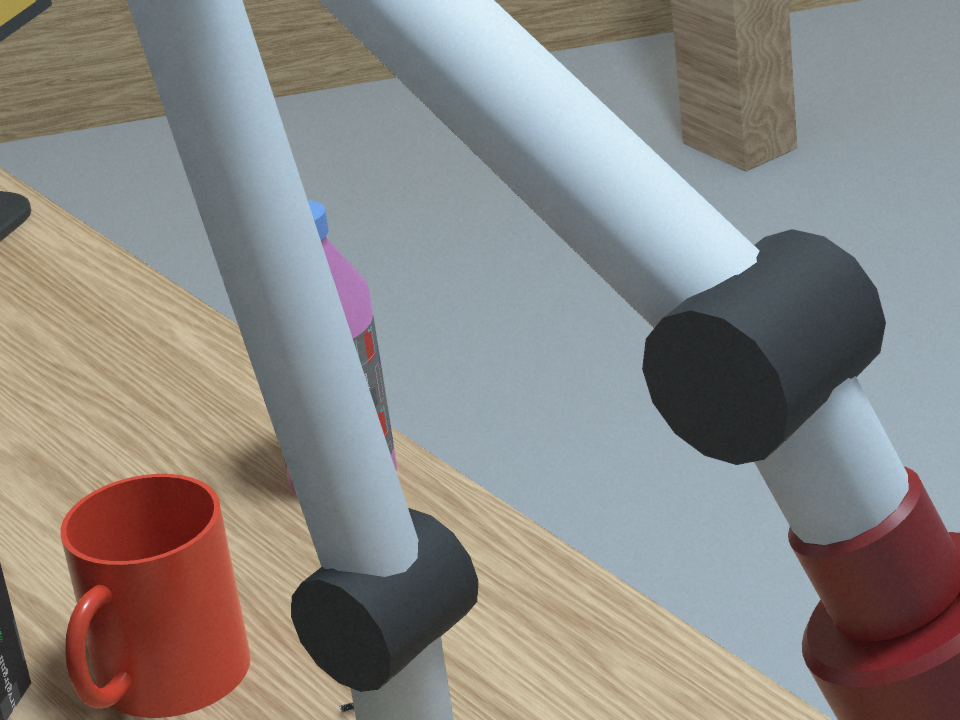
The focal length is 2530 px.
between the surface at (789,661) and the mug near (156,605) which is further from camera
surface at (789,661)
Compare the depth of the surface at (625,247) and the surface at (483,589); which is closer to the camera?
surface at (625,247)
Looking from the camera, how much further away is the surface at (104,446) than the surface at (787,391) (metres)? Digits only.
0.71
Let me know the depth of the surface at (476,447). Report lengths in metres. Digits only.
3.06
What depth does the camera see the surface at (614,249) at (metres)? Digits only.
0.87
